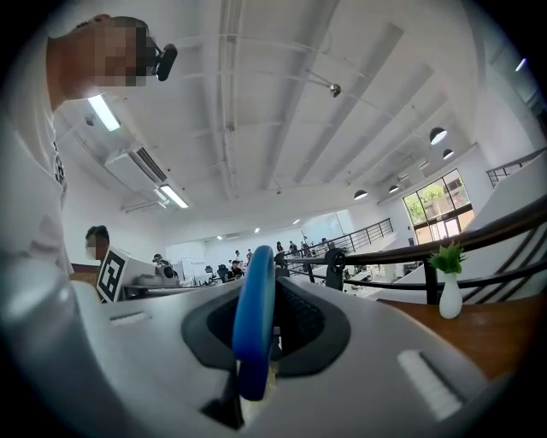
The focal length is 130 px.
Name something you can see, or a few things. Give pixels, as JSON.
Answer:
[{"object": "scissors", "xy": [253, 329]}]

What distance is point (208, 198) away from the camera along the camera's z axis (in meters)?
4.564

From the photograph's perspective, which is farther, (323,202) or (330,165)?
(323,202)

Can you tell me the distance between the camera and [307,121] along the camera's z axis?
270.2cm

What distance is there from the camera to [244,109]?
2.038 metres

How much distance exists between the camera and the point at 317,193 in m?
5.579

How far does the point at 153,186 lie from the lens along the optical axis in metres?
2.034

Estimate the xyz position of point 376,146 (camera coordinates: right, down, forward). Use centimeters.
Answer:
(393.2, -257.2, 367.6)

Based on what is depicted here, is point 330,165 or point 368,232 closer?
point 330,165

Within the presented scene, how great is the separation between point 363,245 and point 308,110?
6.223m

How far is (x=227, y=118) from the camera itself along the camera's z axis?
1.928 metres

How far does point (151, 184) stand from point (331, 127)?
4.502 metres

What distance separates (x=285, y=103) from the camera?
2095 mm

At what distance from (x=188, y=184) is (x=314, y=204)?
4.836m

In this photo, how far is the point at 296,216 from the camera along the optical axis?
17.369 ft

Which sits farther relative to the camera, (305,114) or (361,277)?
(361,277)

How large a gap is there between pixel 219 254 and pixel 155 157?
186.09 inches

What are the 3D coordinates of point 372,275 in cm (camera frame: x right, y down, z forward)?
(530.6, 312.6, 539.2)
